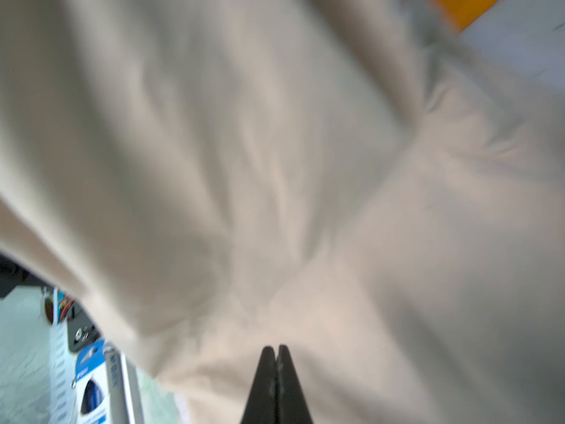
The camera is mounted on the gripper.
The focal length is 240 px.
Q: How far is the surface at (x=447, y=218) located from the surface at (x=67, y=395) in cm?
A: 41.7
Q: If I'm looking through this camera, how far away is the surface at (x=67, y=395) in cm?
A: 25.9
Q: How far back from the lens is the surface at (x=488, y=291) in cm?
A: 14.6
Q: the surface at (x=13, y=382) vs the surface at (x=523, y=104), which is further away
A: surface at (x=13, y=382)
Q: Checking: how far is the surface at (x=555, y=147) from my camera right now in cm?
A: 15.1
